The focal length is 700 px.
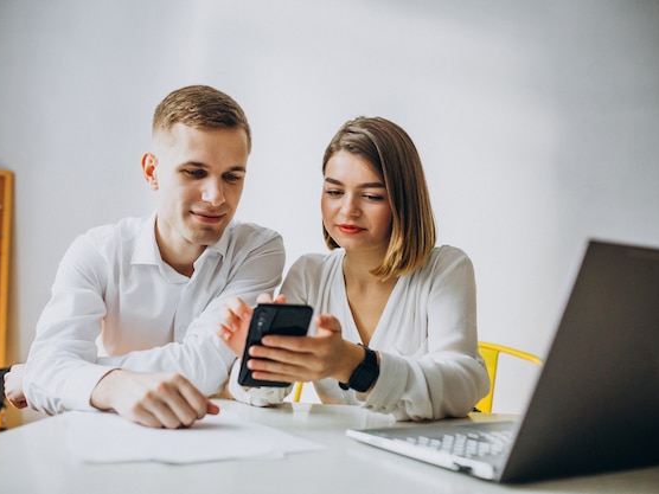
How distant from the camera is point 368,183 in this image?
1.45 m

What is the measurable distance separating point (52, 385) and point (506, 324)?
184 centimetres

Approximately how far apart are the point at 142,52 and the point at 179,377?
2662mm

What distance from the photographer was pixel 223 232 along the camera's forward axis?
1562 mm

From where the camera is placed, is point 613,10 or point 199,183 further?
point 613,10

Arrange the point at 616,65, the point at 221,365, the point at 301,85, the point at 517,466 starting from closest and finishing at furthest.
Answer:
1. the point at 517,466
2. the point at 221,365
3. the point at 616,65
4. the point at 301,85

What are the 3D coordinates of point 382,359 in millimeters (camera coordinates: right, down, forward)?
(81, 172, 1077)

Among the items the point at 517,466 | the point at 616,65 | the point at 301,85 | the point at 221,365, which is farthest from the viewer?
the point at 301,85

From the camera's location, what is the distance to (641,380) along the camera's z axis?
28.5 inches

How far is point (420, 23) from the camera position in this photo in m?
2.79

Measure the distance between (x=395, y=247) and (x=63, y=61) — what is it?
258 cm

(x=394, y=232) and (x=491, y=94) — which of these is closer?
(x=394, y=232)

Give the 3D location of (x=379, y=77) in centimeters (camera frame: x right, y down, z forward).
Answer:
(20, -68, 284)

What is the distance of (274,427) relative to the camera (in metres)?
0.96

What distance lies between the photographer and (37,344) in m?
1.26

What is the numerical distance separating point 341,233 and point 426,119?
142cm

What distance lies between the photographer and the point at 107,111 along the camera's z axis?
3.29 meters

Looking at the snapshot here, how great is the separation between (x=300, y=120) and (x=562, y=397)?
2.40 meters

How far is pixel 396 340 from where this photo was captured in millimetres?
1453

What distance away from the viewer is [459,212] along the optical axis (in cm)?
267

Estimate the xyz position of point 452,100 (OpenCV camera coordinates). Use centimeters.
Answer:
(47, -57, 271)

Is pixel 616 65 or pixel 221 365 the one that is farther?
pixel 616 65

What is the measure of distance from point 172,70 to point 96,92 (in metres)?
0.41
